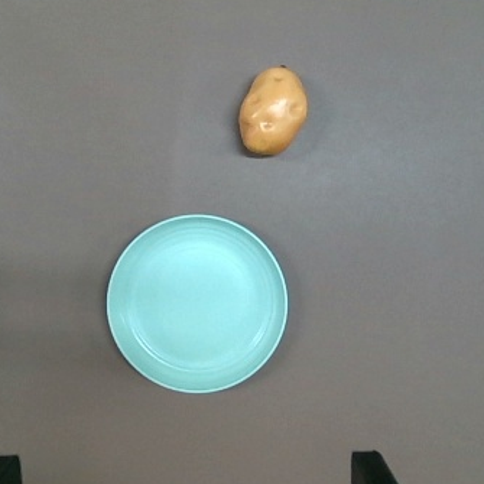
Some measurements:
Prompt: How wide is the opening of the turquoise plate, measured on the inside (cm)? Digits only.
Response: 18.3

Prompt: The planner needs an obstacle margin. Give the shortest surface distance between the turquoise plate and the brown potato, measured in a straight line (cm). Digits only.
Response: 7.7

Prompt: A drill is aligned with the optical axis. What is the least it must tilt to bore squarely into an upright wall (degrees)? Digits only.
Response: 86

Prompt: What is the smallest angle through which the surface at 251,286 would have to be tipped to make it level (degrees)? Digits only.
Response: 6

